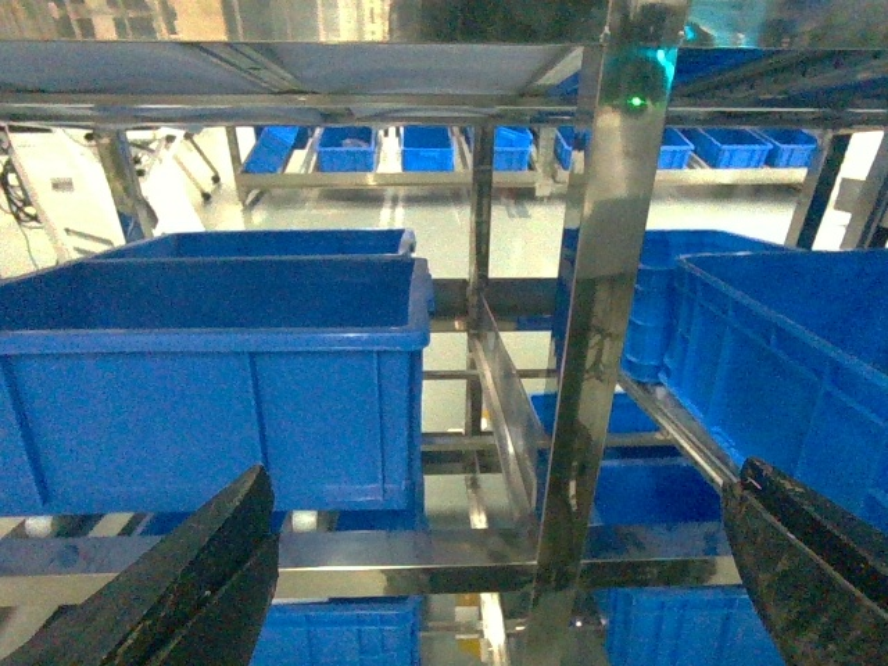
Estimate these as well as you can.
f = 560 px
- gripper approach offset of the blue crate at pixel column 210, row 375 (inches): 11.6
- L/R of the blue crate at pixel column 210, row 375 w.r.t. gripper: left
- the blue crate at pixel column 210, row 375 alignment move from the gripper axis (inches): left by 7.9, down by 6.8
